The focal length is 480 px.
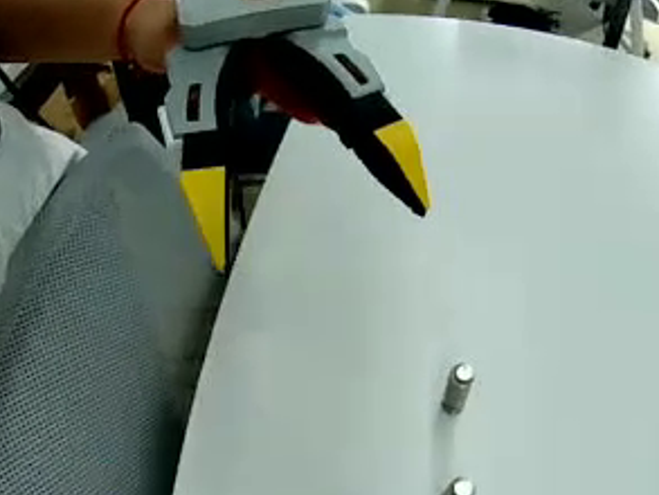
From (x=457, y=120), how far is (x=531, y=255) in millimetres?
204

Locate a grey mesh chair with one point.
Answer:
[66, 453]

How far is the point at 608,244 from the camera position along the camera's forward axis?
0.40 metres

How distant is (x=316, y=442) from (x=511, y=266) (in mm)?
221

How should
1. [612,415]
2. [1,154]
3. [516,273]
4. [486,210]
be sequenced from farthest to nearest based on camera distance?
[486,210] > [516,273] > [612,415] > [1,154]

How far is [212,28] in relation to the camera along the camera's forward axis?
22.3cm

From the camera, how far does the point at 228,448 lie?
314 mm

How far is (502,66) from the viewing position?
610mm

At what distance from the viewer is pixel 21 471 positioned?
239 mm

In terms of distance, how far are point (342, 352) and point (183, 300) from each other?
5.58 inches

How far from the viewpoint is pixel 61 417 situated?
0.28 meters

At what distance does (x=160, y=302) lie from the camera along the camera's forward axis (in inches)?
14.49

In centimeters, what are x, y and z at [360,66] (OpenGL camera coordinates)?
(1.4, 9.8, -24.1)

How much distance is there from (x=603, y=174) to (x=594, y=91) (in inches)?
7.62

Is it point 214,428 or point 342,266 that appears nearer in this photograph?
point 214,428

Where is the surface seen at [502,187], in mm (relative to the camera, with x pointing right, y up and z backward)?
(166, 66, -452)

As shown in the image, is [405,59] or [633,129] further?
[405,59]

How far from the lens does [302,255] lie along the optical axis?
0.42m
